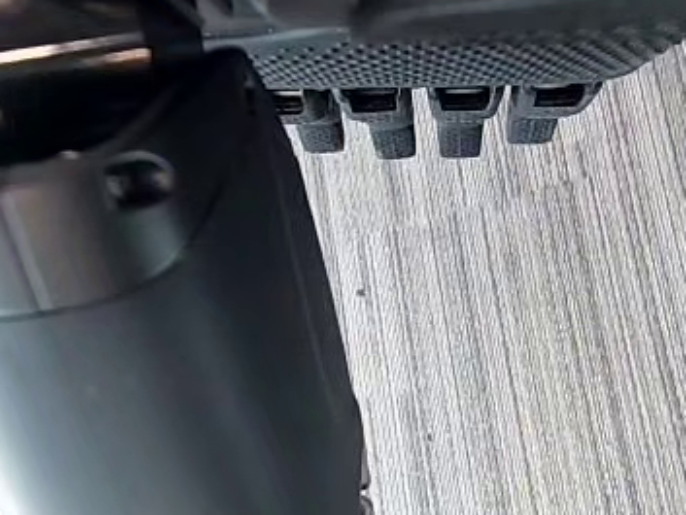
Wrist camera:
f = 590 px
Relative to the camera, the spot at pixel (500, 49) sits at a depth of 8 cm.
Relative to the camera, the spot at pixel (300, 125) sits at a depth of 13 cm.
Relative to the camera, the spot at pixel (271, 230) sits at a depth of 6 cm.
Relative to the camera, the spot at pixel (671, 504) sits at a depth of 53 cm.
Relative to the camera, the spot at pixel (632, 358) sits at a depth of 55 cm.
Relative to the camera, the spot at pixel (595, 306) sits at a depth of 57 cm.
